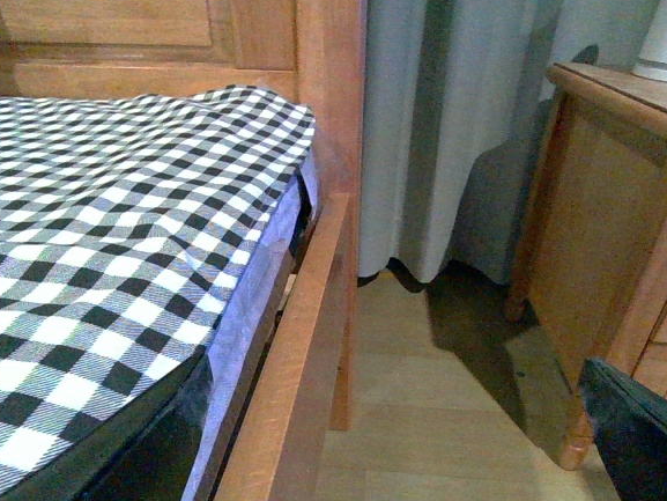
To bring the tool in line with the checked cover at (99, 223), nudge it left.
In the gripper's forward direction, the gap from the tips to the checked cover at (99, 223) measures thirteen centimetres.
